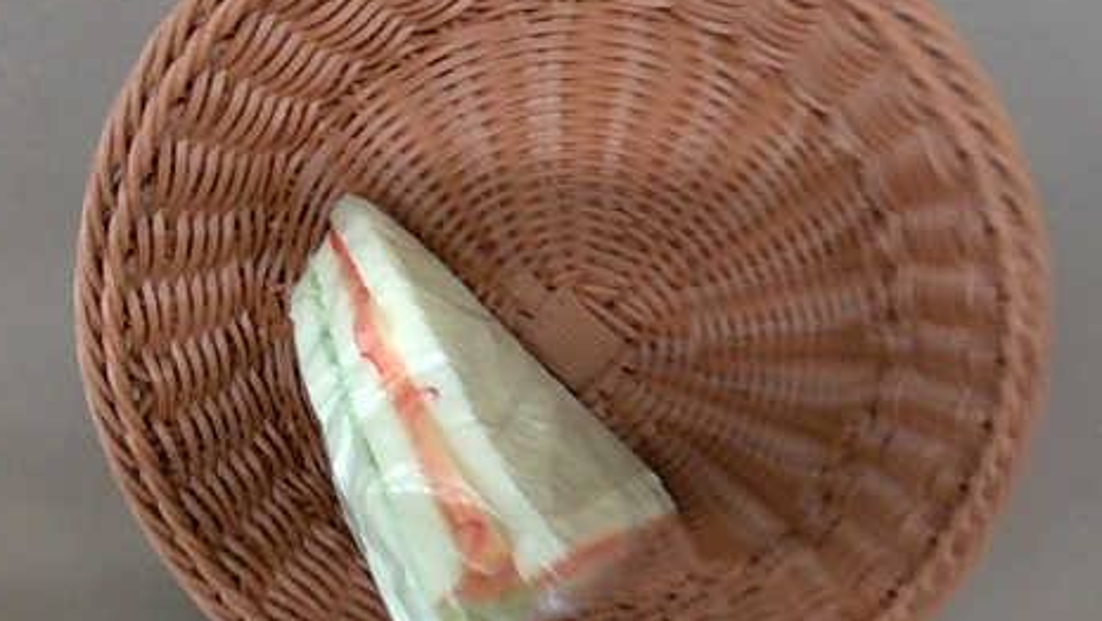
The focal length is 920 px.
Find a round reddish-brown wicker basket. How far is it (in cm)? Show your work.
Position in the image: (851, 150)
Edges: (167, 561), (952, 38)
Size in pixels = √((952 - 167)² + (561 - 38)²) = 943 px
Physical size ≈ 28.8 cm
Distance from the camera = focal length · physical size / size in pixels = 920 · 28.8 / 943 = 28.1 cm
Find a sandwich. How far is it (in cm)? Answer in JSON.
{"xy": [477, 446], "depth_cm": 23.5}
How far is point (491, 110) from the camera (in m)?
0.295
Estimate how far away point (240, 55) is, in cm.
26.0
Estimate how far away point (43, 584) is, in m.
0.365
